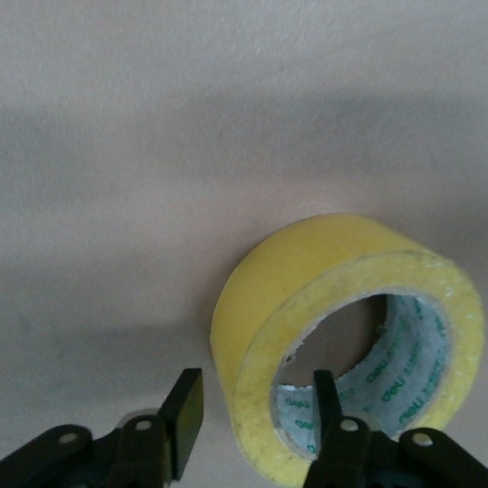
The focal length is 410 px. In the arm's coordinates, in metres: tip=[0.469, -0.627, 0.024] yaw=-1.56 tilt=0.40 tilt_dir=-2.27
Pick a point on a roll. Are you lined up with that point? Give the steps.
Roll: pixel (347, 344)
Going straight down, the gripper lands at: (256, 407)
Error right in the picture ≈ 0.054 m
Error up in the picture ≈ 0.002 m
Picture right, in the arm's axes = (cos(yaw), sin(yaw)) = (cos(-1.56), sin(-1.56)) = (0.011, -1.000)
Picture up, in the arm's axes = (-sin(yaw), cos(yaw)) = (1.000, 0.011)
Move = error right × picture right + error up × picture up = 0.054 × (0.011, -1.000) + 0.002 × (1.000, 0.011) = (0.003, -0.054) m
Goal = tip + move = (0.469, -0.627) + (0.003, -0.054) = (0.472, -0.681) m
Length of the move = √(0.003² + (-0.054)²) = 0.054 m
Lined up (within 0.02 m)? 0.054 ≥ 0.02, so no
